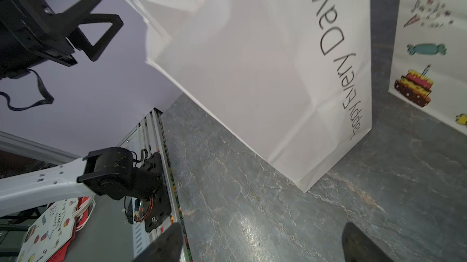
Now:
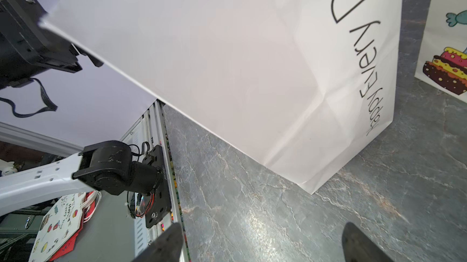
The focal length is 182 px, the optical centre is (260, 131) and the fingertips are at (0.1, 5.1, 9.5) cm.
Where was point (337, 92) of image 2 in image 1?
[325, 104]
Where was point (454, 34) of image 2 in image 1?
[414, 60]
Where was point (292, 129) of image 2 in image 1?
[291, 134]
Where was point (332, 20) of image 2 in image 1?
[321, 53]
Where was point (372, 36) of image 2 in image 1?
[350, 63]
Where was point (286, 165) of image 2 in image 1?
[285, 163]
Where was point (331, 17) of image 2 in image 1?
[320, 51]
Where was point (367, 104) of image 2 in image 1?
[349, 114]
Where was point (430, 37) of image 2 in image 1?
[397, 62]
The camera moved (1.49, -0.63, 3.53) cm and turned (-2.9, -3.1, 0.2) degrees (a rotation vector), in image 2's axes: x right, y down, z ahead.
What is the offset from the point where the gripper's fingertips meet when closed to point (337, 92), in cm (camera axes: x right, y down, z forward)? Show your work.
In image 1: (325, 104)
Lens distortion: small
Without the rotation = (325, 104) rotated by (2.9, 3.1, -0.2) degrees = (337, 94)
Shift in y = 94 − 92 = 2 px, too small to triangulate
Depth ≈ 13.5 cm
Right of the camera ≈ 5.7 cm
Down from the camera ≈ -2.7 cm
Offset = (right, down, depth) − fingertips = (5.7, -2.7, 13.5) − (0.1, 5.1, 9.5) = (5.6, -7.8, 4.0) cm
Between the fingers? no
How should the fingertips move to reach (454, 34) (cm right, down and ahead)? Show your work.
In image 1: (414, 60)
Lens distortion: small
Without the rotation = (414, 60) rotated by (2.9, 3.1, -0.2) degrees = (435, 45)
Shift in x = 435 − 454 = -19 px
Pixels from centre = 435 − 260 = 175 px
Depth = (focal length × move right − pixels from centre × move ahead) ÷ shift = (182 × 1.49 − 175 × 3.53) ÷ (-19) = (271.18 − 617.75) ÷ (-19) = -346.57 ÷ (-19) = 18.2 cm
Right of the camera ≈ 19.5 cm
Down from the camera ≈ -9.1 cm
Offset = (right, down, depth) − fingertips = (19.5, -9.1, 18.2) − (0.1, 5.1, 9.5) = (19.4, -14.2, 8.7) cm
Between the fingers? no
